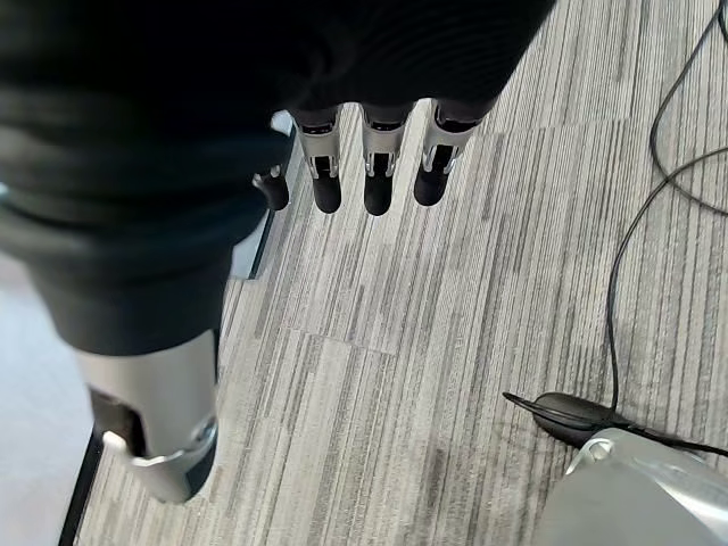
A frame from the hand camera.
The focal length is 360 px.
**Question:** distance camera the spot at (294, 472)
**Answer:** 29.8 in

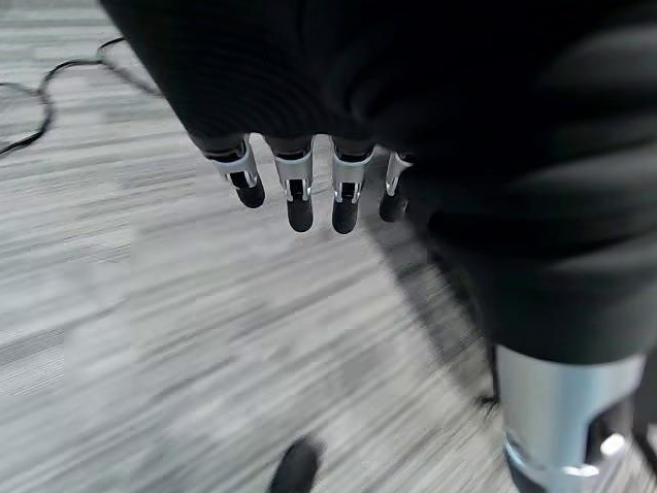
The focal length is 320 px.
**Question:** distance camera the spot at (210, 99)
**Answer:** 3.0 in

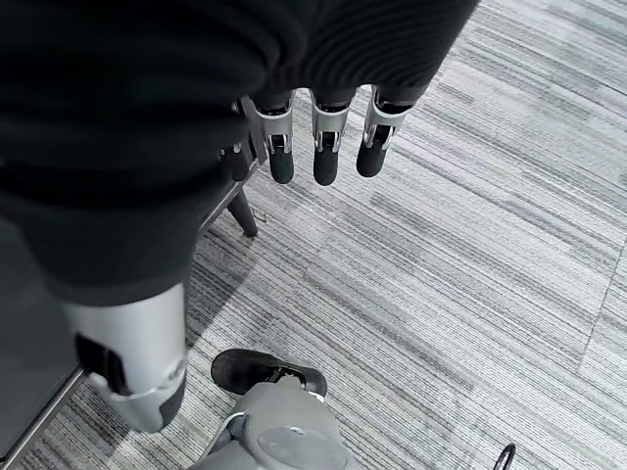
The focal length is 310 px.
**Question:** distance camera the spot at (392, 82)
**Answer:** 2.9 in

